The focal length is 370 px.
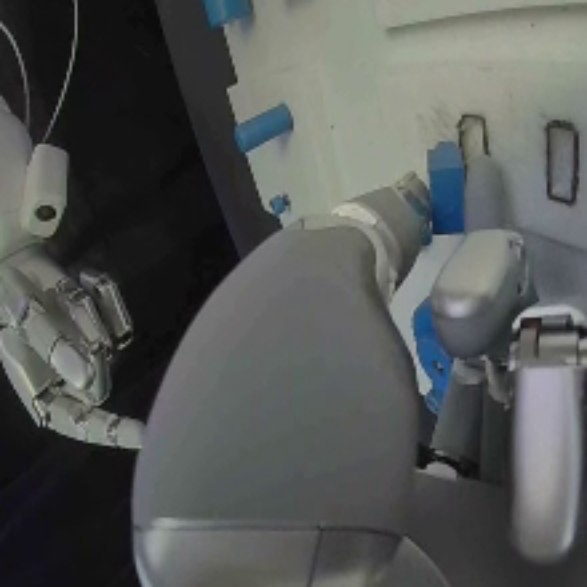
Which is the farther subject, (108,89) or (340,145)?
(108,89)

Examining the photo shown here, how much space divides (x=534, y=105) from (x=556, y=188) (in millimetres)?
25

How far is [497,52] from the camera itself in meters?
0.102

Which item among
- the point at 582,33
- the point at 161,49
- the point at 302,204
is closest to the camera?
the point at 582,33

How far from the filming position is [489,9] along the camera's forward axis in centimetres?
9.0

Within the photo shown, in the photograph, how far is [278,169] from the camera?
0.961ft

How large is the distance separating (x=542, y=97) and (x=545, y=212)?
35 mm

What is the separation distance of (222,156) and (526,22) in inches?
17.31

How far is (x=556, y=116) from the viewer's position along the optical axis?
0.087 m

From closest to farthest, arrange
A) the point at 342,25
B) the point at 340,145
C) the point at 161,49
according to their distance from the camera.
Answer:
1. the point at 342,25
2. the point at 340,145
3. the point at 161,49

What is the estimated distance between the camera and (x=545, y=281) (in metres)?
0.125

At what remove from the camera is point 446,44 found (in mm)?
119

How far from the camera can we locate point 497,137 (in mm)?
111

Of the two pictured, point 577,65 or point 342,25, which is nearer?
point 577,65

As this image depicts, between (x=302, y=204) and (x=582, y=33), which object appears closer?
(x=582, y=33)

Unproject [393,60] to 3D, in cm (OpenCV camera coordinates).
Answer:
(4.1, -8.5, 14.8)

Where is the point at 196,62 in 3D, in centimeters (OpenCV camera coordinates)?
(-13.5, -22.4, 42.8)

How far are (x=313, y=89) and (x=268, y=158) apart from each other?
3.86 inches

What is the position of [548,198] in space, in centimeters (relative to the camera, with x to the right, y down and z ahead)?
(8.7, -2.7, 10.3)

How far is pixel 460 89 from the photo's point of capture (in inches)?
4.58

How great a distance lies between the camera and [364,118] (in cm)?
18.6

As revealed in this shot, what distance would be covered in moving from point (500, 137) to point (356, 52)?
0.295 feet

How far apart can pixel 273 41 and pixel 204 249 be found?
2.743 ft
